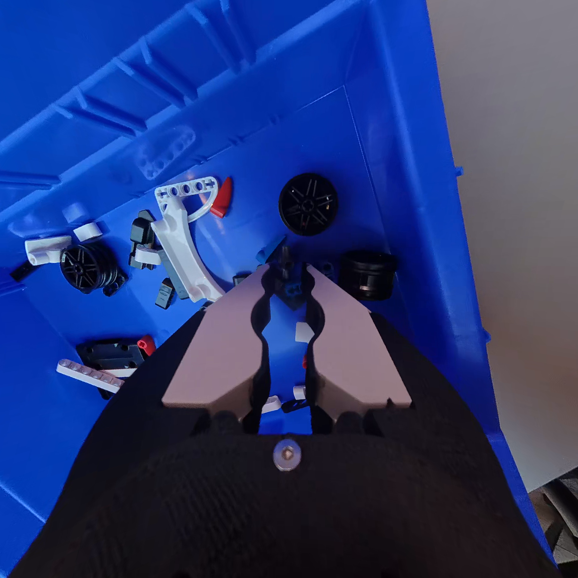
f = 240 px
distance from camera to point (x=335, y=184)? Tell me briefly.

Somewhere near 136mm.

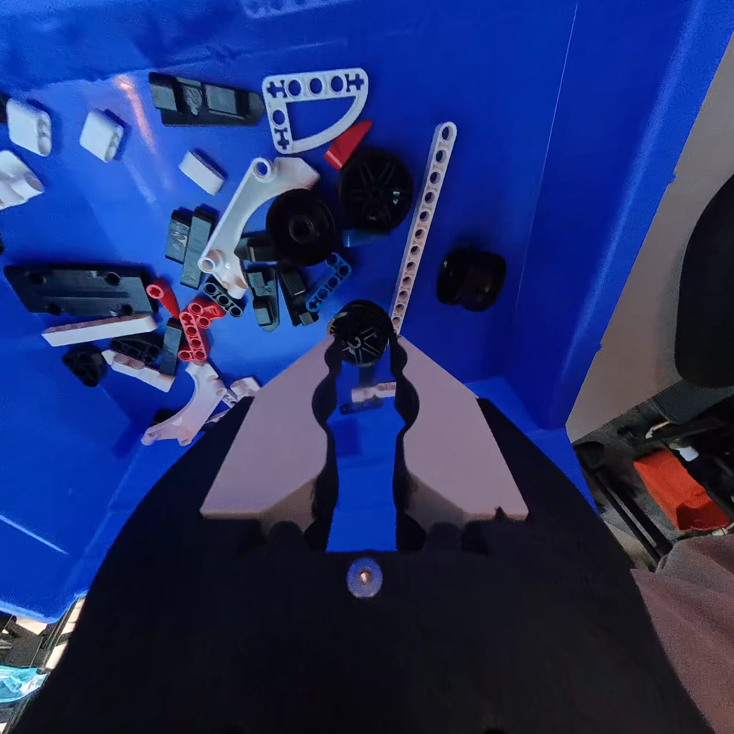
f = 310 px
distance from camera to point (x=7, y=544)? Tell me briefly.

Somewhere near 137mm.

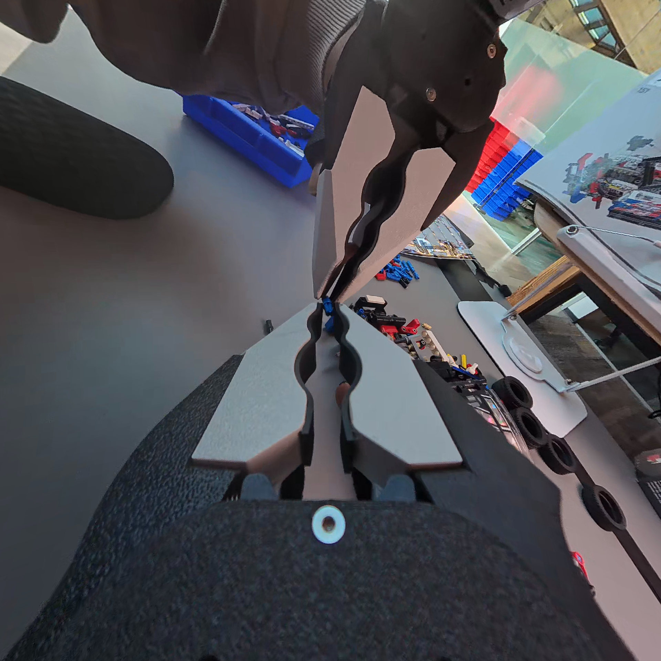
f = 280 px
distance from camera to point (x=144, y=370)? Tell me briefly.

Somewhere near 182mm.

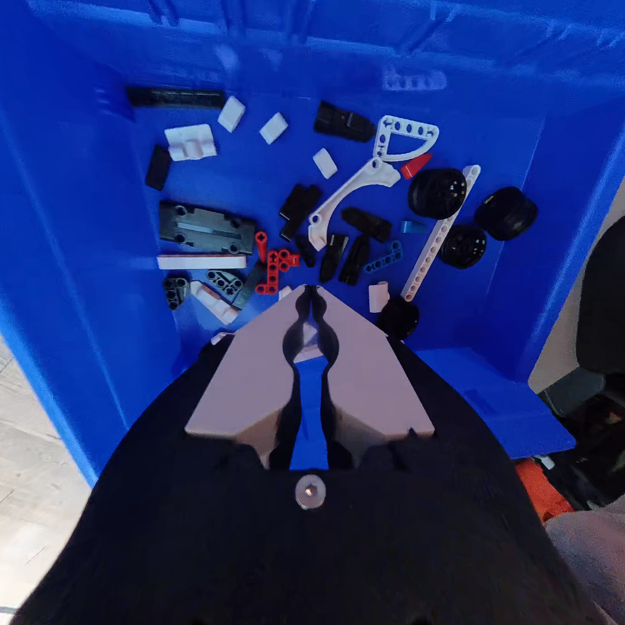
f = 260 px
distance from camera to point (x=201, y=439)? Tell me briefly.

Somewhere near 63mm.

